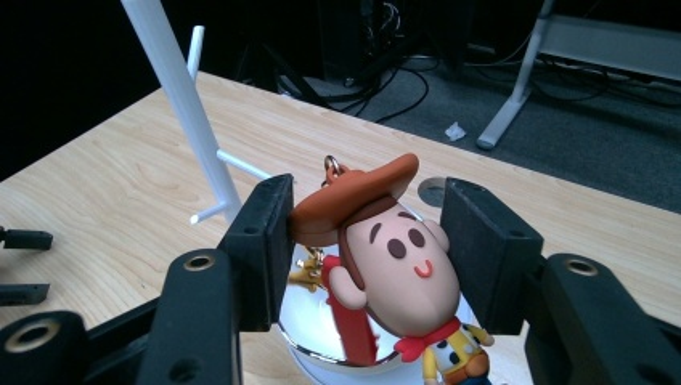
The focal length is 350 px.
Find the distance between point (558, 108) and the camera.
150 centimetres
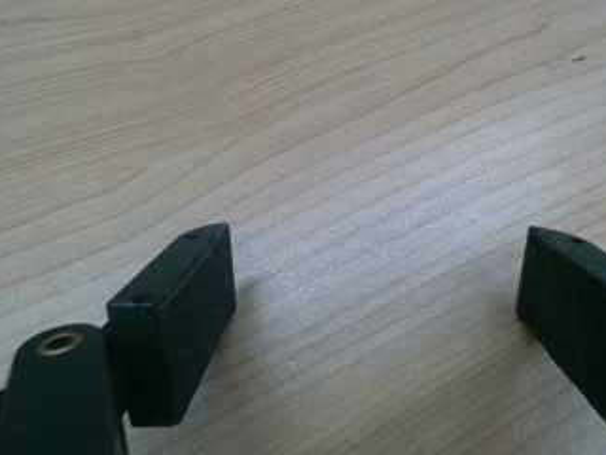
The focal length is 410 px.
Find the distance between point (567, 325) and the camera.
8 centimetres
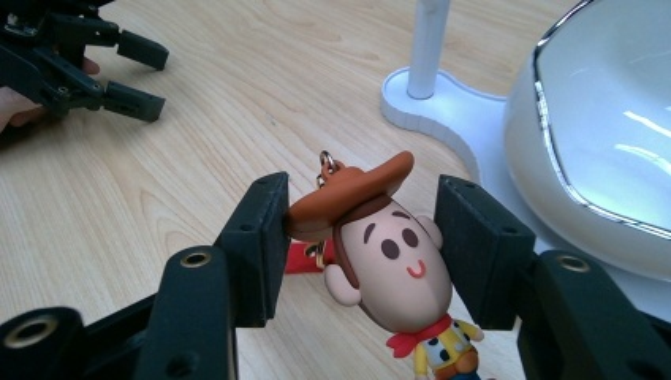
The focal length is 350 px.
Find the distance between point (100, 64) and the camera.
35 centimetres
